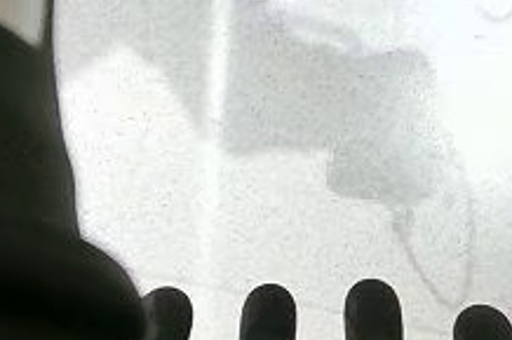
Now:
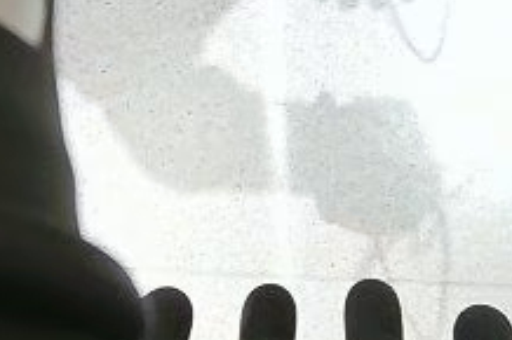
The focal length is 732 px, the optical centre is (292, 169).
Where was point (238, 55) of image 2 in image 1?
[185, 71]
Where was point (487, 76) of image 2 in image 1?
[412, 129]
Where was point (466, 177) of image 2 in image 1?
[381, 219]
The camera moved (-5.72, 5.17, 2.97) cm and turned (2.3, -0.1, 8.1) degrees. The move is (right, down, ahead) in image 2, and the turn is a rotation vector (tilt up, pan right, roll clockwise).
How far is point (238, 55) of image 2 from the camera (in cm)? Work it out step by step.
Same point in image 1: (185, 71)
Lens distortion: small
With the camera's turn undone = (185, 71) rotated by (-2.3, 0.1, -8.1) degrees = (176, 117)
Shift in x = 176 - 238 = -62 px
Pixels from centre = 176 - 292 = -116 px
Depth = (focal length * move right - pixels from centre * move ahead) / shift = (732 * (-5.72) - (-116) * 2.97) / (-62) = (-4187.04 - (-344.52)) / (-62) = -3842.52 / (-62) = 62.0 cm
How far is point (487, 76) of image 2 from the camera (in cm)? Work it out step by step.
Same point in image 1: (412, 129)
Lens distortion: small
With the camera's turn undone = (412, 129) rotated by (-2.3, 0.1, -8.1) degrees = (408, 142)
Shift in x = 408 - 487 = -79 px
Pixels from centre = 408 - 292 = 116 px
Depth = (focal length * move right - pixels from centre * move ahead) / shift = (732 * (-5.72) - 116 * 2.97) / (-79) = (-4187.04 - 344.52) / (-79) = -4531.56 / (-79) = 57.4 cm
